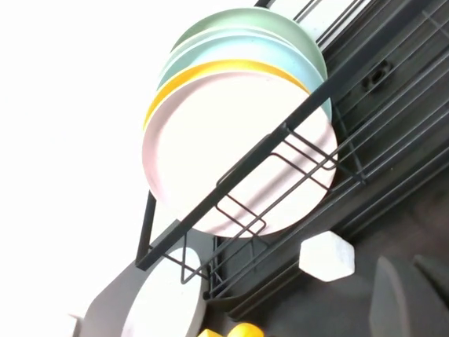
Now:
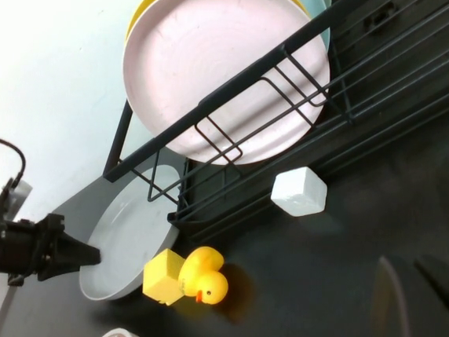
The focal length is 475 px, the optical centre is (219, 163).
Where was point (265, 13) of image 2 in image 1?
[266, 94]
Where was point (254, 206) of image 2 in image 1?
[285, 275]
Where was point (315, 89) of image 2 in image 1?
[323, 158]
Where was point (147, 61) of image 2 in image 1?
[163, 152]
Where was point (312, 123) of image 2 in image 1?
[328, 187]
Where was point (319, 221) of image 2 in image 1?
[350, 283]
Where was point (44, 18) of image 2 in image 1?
[67, 121]
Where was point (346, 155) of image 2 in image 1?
[366, 213]
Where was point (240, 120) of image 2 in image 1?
[259, 193]
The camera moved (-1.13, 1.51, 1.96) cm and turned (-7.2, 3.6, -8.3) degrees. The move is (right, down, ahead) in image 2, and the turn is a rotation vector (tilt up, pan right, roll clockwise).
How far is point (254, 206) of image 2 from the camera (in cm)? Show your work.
Same point in image 1: (285, 275)
Lens distortion: small
With the camera's turn undone = (285, 275) rotated by (7.2, -3.6, 8.3) degrees = (242, 219)
Shift in y = 219 − 206 = 13 px
Pixels from centre = 219 − 163 = 56 px
Depth = (focal length × move down − pixels from centre × move ahead) / shift = (475 × 1.51 − 56 × 1.96) / 13 = (717.25 − 109.76) / 13 = 607.49 / 13 = 46.7 cm
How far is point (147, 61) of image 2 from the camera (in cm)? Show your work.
Same point in image 1: (163, 152)
Lens distortion: small
With the camera's turn undone = (163, 152) rotated by (7.2, -3.6, 8.3) degrees = (138, 81)
Shift in y = 81 − 61 = 20 px
Pixels from centre = 81 − 163 = -82 px
Depth = (focal length × move down − pixels from centre × move ahead) / shift = (475 × 1.51 − (-82) × 1.96) / 20 = (717.25 − (-160.72)) / 20 = 877.97 / 20 = 43.9 cm
